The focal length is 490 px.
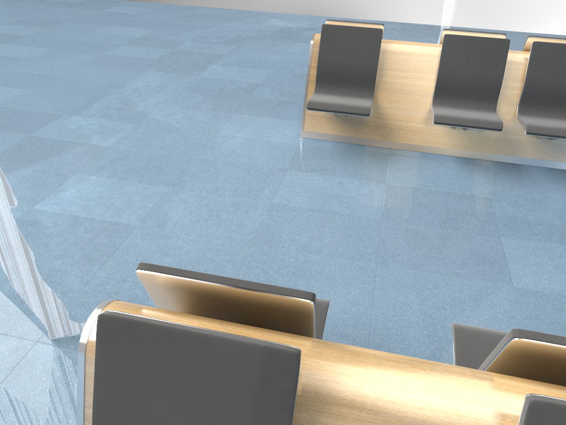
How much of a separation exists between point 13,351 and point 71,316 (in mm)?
282

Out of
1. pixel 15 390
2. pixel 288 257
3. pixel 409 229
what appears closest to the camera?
pixel 15 390

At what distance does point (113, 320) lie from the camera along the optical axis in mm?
1153

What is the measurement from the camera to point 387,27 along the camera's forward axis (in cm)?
815

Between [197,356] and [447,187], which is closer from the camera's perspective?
[197,356]

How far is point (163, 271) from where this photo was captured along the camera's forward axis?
51.3 inches

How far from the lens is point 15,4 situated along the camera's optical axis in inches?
346

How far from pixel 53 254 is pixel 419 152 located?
113 inches

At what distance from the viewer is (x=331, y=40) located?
3.99 metres

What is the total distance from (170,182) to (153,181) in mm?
119

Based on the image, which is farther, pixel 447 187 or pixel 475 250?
pixel 447 187

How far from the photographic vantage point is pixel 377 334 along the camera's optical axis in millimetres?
2340

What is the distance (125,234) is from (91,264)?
0.31 metres

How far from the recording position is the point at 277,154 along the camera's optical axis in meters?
3.97

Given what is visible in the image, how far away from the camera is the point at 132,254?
9.17 ft

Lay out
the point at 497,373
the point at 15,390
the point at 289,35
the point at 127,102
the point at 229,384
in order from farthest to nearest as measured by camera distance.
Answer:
the point at 289,35 → the point at 127,102 → the point at 15,390 → the point at 497,373 → the point at 229,384

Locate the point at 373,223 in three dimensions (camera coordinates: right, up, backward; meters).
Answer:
(0.58, -0.07, -3.15)

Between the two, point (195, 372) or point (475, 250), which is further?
point (475, 250)

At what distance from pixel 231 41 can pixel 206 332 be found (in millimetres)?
6518

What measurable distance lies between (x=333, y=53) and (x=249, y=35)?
3775 millimetres

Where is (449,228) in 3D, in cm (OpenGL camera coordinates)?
(106, -10, -313)

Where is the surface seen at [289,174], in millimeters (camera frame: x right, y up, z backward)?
(52, 289, -3683)

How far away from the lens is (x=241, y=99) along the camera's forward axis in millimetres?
5019
